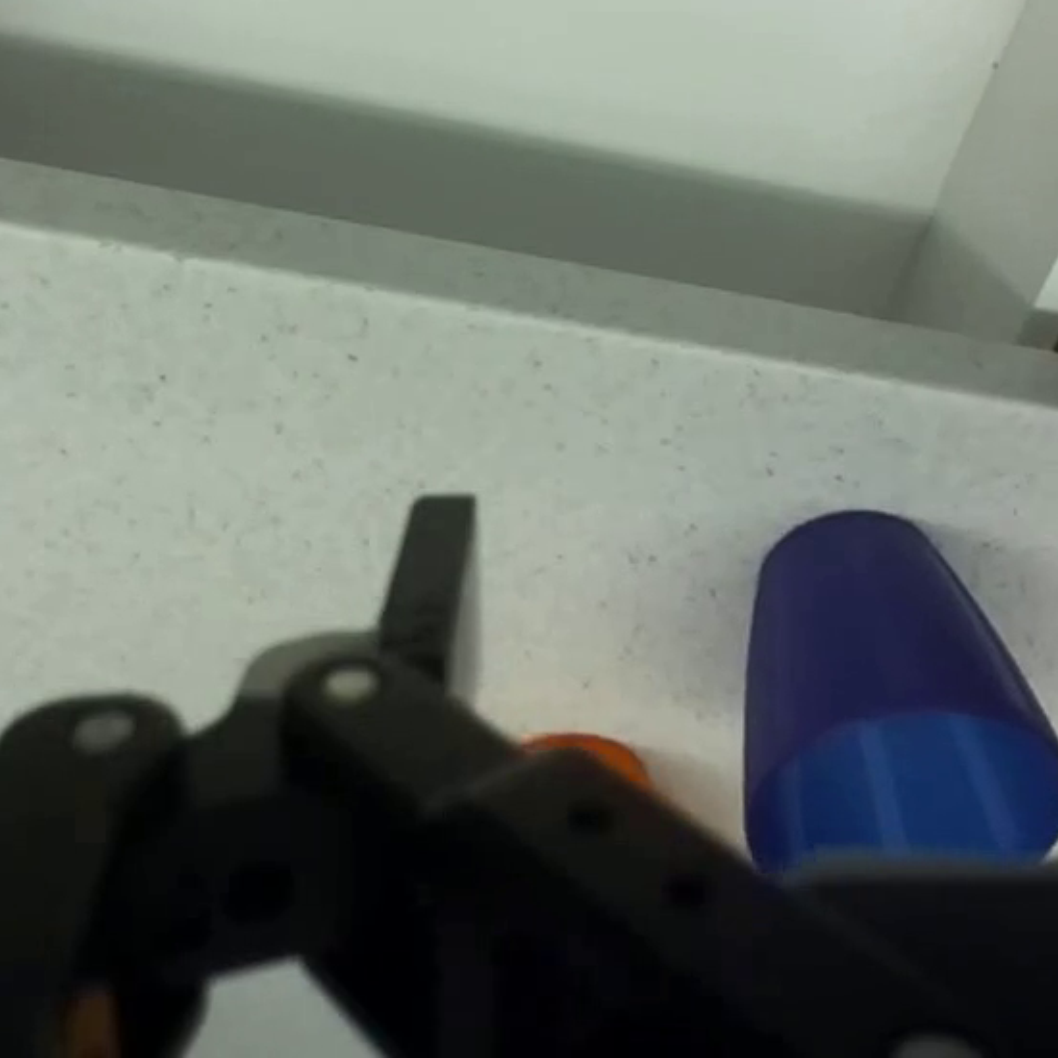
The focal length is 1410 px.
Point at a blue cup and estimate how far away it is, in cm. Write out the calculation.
Position in the image: (905, 753)
Endpoints: (747, 695), (1024, 682)
Span in the image = sqrt((1024 - 747)^2 + (695 - 682)^2) = 277 px
True span: about 6.4 cm
Distance = focal length * true span / span in the image = 1410 * 6.4 / 277 = 32.6 cm
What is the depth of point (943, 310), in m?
0.482
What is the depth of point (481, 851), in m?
0.090
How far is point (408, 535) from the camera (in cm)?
14.4
